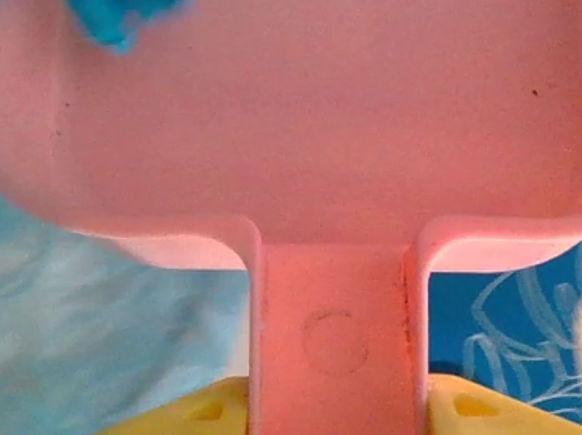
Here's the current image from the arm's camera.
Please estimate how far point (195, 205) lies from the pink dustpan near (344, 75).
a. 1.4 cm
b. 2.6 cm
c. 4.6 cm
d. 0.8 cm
c
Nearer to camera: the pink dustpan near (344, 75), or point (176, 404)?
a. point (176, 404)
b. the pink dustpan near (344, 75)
a
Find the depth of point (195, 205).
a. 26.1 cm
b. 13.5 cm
b
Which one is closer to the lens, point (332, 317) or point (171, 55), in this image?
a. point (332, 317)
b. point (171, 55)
a
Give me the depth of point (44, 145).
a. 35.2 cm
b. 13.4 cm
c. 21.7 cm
b
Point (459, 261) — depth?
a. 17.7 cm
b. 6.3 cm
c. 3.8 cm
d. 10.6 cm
d
